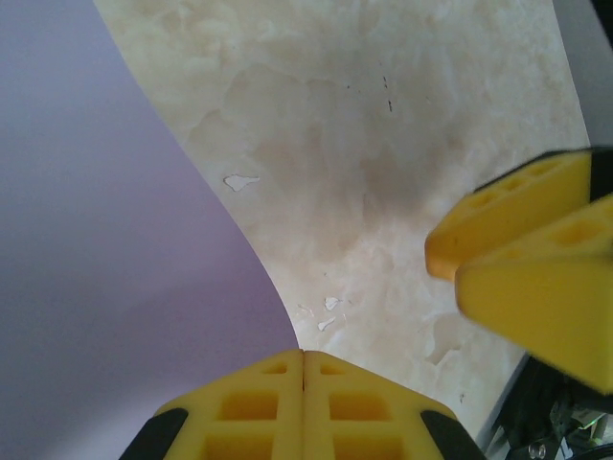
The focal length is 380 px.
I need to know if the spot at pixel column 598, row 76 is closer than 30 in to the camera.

yes

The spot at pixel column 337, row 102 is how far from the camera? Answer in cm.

19.7

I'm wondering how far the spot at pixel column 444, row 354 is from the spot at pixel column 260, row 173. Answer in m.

0.163

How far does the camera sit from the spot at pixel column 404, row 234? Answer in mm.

220

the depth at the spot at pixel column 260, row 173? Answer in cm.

16.5

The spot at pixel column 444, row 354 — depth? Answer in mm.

234

